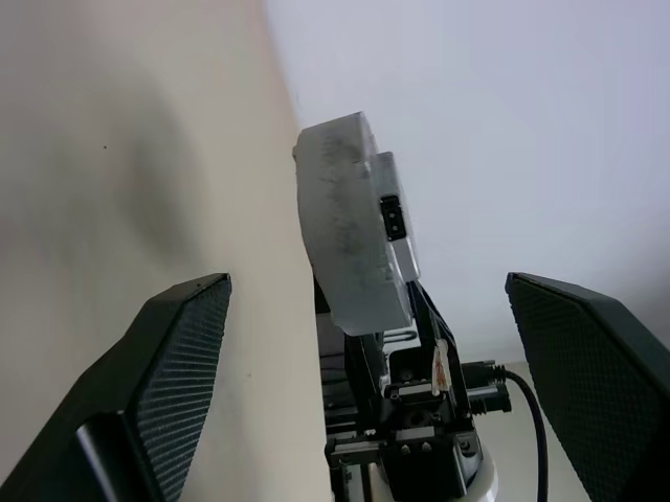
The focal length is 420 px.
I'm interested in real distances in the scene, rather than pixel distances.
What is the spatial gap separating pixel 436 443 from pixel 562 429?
0.12 m

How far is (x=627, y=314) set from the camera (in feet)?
0.23

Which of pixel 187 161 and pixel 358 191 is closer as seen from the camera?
pixel 358 191

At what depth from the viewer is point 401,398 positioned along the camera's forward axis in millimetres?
196

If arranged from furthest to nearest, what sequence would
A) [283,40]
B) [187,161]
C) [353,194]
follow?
1. [283,40]
2. [187,161]
3. [353,194]

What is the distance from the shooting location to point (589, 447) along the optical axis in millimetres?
71

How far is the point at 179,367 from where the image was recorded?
0.07 m

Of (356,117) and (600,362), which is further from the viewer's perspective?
(356,117)

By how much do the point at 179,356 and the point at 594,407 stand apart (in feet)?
0.23

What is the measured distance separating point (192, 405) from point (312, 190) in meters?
0.06

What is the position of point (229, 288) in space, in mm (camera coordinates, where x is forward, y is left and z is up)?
(101, 26, -9)

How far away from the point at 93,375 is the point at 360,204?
6.6cm

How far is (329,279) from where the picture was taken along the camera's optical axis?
0.11m

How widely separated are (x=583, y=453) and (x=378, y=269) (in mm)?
57

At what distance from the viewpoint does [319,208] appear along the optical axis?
0.10m

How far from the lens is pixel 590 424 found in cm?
7.1

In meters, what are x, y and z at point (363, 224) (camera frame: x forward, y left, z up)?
(0.101, -0.007, 0.007)

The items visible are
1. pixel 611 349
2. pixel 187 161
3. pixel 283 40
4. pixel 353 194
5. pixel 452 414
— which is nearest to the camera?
pixel 611 349

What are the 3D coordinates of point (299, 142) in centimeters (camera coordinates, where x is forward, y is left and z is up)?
(11.7, 1.0, 3.1)

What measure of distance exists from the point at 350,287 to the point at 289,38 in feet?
1.91

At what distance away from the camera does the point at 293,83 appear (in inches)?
25.69

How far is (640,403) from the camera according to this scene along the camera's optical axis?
0.06m

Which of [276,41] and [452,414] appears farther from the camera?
[276,41]
